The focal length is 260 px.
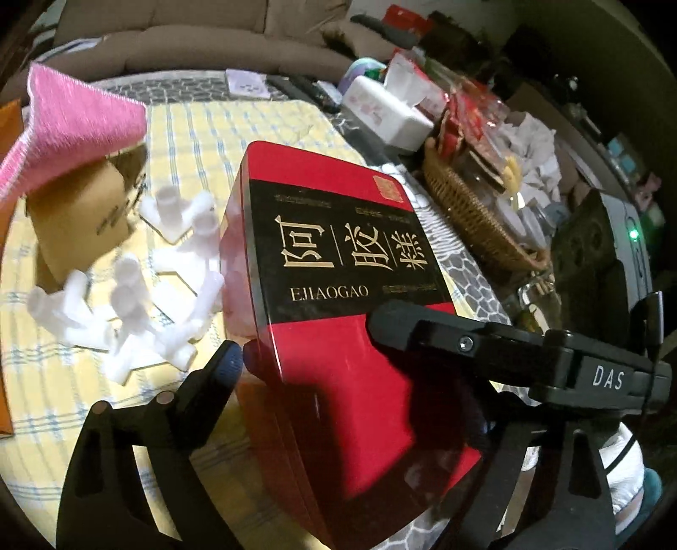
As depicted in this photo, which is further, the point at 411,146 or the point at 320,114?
the point at 411,146

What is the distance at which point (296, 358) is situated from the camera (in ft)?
0.281

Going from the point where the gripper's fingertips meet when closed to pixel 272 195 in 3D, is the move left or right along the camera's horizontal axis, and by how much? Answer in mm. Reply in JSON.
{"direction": "left", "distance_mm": 29}

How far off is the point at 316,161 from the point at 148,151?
22.7cm

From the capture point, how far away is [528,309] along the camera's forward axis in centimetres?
36.6

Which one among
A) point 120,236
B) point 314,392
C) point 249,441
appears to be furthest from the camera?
point 120,236

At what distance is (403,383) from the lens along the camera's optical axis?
101 millimetres

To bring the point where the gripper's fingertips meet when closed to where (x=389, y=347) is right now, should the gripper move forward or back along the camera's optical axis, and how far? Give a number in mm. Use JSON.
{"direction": "back", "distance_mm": 25}

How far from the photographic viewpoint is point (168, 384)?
12.8 centimetres

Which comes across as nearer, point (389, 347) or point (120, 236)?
point (389, 347)

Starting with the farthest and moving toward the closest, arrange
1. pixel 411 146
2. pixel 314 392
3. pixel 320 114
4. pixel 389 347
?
pixel 411 146
pixel 320 114
pixel 389 347
pixel 314 392

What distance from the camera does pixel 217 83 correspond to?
1.193ft

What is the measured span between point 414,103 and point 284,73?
30.31 inches

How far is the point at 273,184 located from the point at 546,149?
1.684 m

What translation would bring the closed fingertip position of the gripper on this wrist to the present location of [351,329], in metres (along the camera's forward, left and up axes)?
(-0.030, -0.006, 0.013)

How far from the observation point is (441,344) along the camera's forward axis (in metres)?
0.078

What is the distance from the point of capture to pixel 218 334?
0.532 feet

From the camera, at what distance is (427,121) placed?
426 mm

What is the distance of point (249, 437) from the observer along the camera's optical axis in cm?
13.0

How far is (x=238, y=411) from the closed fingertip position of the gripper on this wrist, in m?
0.080

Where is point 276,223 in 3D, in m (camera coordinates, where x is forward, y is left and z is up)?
(0.107, 0.025, 0.021)

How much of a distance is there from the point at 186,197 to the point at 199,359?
149 millimetres

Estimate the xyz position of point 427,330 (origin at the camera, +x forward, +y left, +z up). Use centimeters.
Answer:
(8.4, -3.1, -2.0)

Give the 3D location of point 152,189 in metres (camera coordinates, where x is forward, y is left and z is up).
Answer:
(0.195, 0.175, 0.079)

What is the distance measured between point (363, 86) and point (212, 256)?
455 millimetres

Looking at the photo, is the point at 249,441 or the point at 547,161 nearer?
the point at 249,441

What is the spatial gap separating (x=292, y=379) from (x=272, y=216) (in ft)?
0.216
